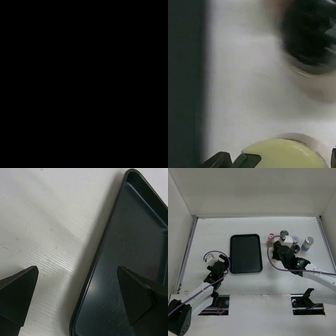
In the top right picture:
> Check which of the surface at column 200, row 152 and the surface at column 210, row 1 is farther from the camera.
surface at column 210, row 1
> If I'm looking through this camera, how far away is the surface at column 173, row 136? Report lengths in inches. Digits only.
13.0
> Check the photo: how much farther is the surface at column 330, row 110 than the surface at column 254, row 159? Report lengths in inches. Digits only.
6.5
